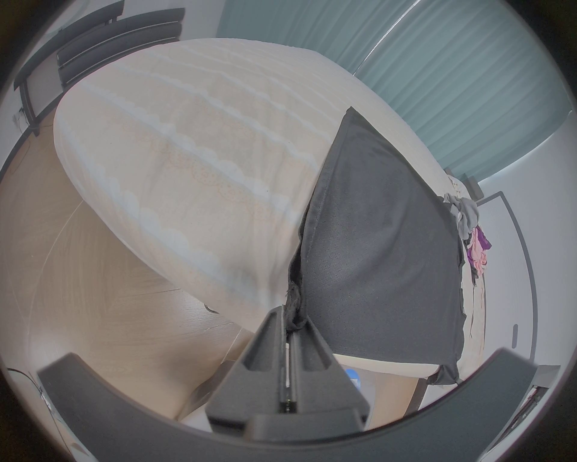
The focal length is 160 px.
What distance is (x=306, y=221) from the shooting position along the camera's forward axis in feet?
0.46

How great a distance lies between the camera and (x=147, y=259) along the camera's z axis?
0.11 metres

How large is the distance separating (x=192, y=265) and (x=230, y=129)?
5.63 inches

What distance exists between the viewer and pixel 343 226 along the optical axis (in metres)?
0.16

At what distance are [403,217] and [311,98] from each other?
282 mm

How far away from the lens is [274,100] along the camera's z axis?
200 millimetres

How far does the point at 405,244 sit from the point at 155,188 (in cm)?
30.6

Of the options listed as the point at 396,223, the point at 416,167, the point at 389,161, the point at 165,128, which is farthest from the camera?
the point at 416,167

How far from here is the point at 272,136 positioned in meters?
0.17

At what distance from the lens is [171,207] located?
0.342 feet

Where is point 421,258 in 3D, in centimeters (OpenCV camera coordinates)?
(23.0, 4.8, 21.4)

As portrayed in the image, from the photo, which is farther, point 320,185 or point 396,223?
point 396,223

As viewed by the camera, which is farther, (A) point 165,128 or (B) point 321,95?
(B) point 321,95

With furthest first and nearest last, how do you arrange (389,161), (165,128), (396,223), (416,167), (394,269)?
(416,167), (389,161), (396,223), (394,269), (165,128)

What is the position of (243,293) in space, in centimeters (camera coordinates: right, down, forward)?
(-3.3, 4.8, 11.2)

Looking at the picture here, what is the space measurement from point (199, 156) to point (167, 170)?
0.104 ft

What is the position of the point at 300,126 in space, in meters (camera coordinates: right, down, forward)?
(0.019, -0.150, 0.199)

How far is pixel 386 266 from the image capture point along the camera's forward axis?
168 millimetres

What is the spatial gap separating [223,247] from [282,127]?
16.8cm

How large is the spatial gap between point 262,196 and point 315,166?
0.280 ft

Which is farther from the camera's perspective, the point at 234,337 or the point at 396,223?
the point at 234,337

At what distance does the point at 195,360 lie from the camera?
1.192 ft

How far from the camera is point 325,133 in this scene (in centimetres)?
21.8
